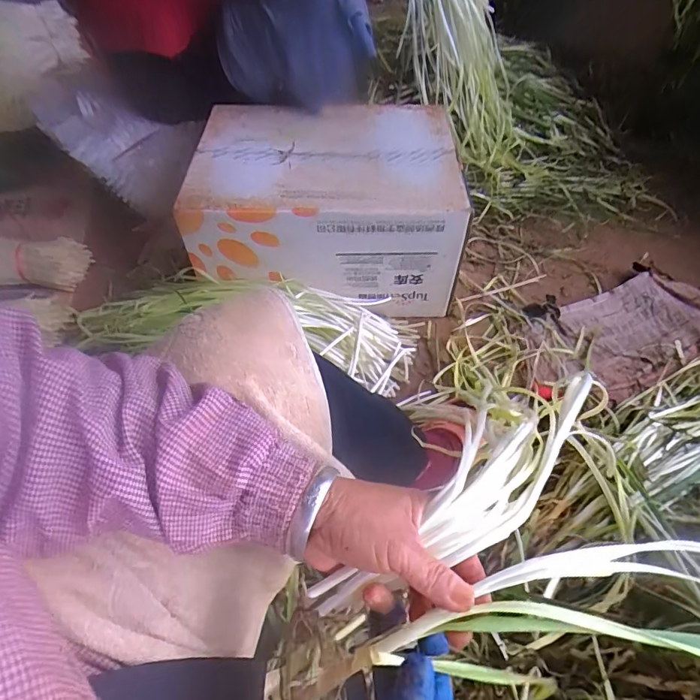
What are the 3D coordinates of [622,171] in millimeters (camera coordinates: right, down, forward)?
(655, -429, 1077)

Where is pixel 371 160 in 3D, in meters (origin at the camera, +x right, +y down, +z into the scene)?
(0.034, -0.304, 0.719)

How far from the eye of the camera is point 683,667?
38.2 centimetres

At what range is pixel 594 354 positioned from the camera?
775mm

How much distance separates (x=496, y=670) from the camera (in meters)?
0.422

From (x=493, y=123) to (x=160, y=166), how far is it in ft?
2.418

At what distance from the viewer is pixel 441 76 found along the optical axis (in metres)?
1.024

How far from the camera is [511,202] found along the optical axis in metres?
1.017

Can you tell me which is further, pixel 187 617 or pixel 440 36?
pixel 440 36

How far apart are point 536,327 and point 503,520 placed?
593mm

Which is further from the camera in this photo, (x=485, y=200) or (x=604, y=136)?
(x=604, y=136)

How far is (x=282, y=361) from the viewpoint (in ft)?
1.105

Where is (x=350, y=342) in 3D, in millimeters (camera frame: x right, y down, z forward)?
(1, -11, 709)

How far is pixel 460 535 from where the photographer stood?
26.9cm

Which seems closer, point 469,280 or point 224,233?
point 224,233

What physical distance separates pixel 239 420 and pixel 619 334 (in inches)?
30.36

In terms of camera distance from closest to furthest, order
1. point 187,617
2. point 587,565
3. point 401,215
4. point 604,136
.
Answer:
point 587,565
point 187,617
point 401,215
point 604,136

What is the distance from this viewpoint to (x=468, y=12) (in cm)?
94.4

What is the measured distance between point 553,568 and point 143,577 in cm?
25.1

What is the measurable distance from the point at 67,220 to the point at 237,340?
0.894m

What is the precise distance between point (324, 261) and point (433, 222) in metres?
0.180

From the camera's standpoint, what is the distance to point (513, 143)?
3.388ft

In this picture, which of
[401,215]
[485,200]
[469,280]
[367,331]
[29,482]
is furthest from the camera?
[485,200]
